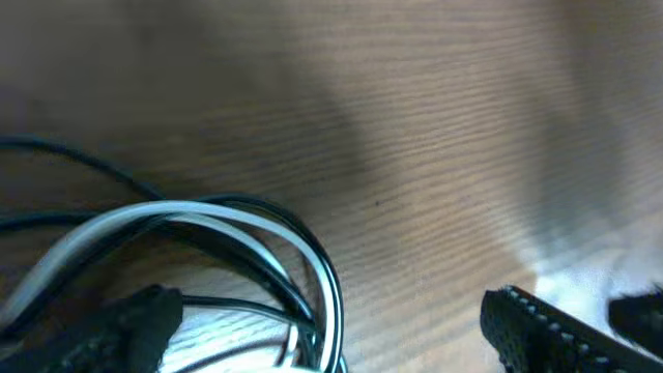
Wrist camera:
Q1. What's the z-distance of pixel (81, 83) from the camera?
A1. Approximately 10.0 centimeters

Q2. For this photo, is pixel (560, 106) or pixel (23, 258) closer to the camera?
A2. Pixel (23, 258)

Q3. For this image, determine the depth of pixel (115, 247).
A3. Approximately 10.2 centimeters

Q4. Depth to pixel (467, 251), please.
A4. Approximately 17.2 centimeters

